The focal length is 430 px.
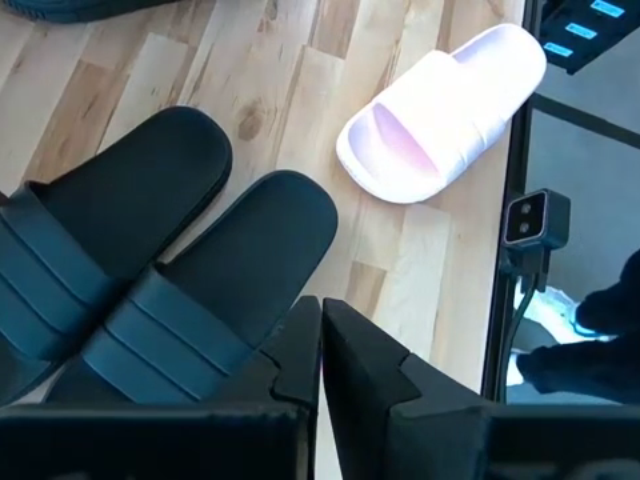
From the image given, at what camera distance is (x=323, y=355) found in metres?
0.090

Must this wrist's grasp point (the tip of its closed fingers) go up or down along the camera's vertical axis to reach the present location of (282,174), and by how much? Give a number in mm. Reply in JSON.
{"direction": "up", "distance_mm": 72}

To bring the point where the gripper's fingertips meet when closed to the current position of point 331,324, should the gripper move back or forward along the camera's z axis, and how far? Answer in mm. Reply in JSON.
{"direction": "back", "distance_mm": 21}

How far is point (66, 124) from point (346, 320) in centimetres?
34.1

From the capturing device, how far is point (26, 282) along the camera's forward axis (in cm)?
24.5

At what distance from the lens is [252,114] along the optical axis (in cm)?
38.3

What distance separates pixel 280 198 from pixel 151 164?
0.100 m

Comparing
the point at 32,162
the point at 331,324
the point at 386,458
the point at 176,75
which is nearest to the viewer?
the point at 386,458

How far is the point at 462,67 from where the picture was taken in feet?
1.219

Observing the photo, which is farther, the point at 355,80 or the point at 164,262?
the point at 355,80

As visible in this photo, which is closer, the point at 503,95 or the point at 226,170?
the point at 226,170

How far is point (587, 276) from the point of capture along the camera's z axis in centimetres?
151.3

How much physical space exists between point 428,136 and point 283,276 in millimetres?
164

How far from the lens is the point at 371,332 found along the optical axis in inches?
3.33

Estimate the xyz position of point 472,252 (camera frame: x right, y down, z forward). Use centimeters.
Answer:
(14.1, 1.2, 41.3)

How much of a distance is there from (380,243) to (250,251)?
125 mm

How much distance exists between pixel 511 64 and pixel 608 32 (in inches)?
14.82

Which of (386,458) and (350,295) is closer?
(386,458)

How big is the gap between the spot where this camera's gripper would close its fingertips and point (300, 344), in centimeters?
3.3

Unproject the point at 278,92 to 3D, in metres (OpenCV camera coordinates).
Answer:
(-0.039, -0.135, 0.395)

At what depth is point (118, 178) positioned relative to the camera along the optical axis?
29.8 cm

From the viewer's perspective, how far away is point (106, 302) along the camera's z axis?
0.260m

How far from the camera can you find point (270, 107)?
0.389 meters

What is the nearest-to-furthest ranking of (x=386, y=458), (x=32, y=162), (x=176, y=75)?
1. (x=386, y=458)
2. (x=32, y=162)
3. (x=176, y=75)

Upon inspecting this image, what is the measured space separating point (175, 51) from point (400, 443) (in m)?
0.401

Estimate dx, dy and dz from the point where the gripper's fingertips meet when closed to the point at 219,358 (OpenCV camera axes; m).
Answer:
(-0.065, 0.054, 0.155)

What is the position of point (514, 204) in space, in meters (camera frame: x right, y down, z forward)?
(0.178, -0.033, 0.412)
